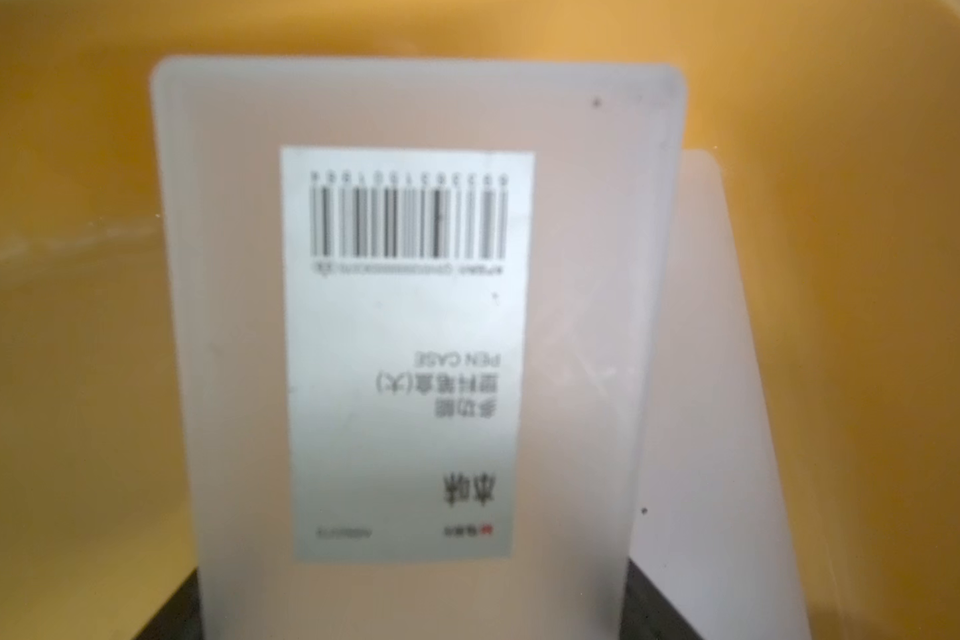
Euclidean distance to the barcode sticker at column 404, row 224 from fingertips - 0.069 m
